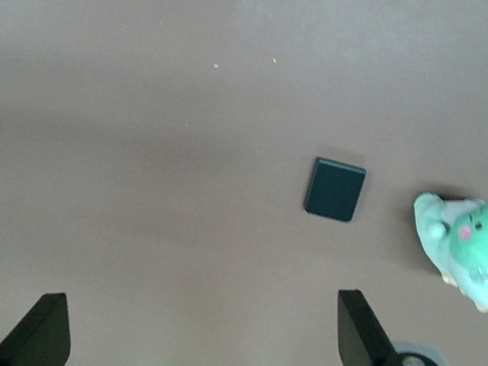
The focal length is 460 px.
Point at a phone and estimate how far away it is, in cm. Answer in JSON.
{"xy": [335, 188], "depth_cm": 66.9}
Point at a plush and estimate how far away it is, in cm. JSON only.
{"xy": [486, 255], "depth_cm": 50.4}
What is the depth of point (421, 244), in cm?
68.2
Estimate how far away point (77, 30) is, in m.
0.664
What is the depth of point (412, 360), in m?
0.104
